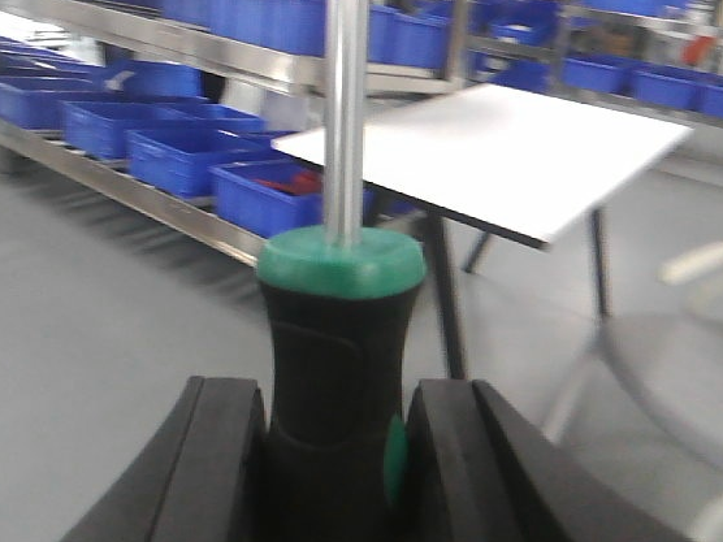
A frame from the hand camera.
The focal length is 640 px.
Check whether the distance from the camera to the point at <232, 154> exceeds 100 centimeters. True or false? True.
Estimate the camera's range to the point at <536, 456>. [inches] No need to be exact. That's 3 inches.
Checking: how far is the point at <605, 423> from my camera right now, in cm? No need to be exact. About 177 centimeters.
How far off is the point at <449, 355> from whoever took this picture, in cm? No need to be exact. 143 centimeters.
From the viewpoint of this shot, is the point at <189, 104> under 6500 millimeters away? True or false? True.
